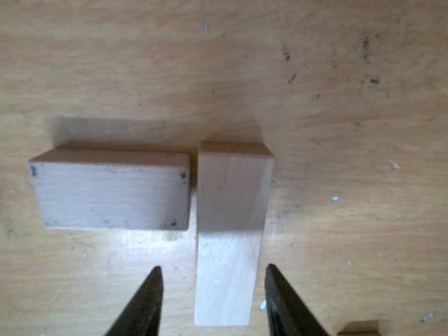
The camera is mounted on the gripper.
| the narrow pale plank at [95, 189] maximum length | 2.4 in |
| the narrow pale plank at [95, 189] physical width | 1.2 in |
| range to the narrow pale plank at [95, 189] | 3.2 in |
